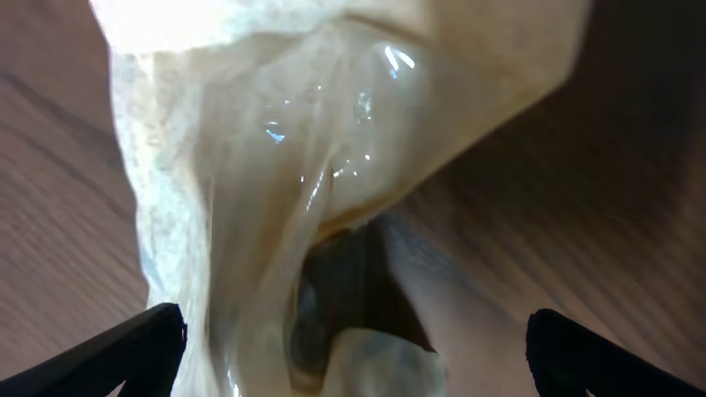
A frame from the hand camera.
Estimate the distance from the camera to pixel (535, 292).
=> Approximately 13.2 cm.
Estimate the distance from the camera to pixel (514, 349).
=> Approximately 13.6 cm.
Estimate the distance from the camera to pixel (115, 49).
=> Approximately 13.0 cm.
Estimate the distance from the camera to pixel (309, 282).
=> Approximately 13.3 cm.
Estimate the distance from the camera to pixel (18, 124).
=> Approximately 14.0 cm.
Estimate the distance from the camera to pixel (396, 307).
=> Approximately 13.7 cm.
Distance of pixel (64, 376) from the lens?
=> Estimated at 6.0 cm.
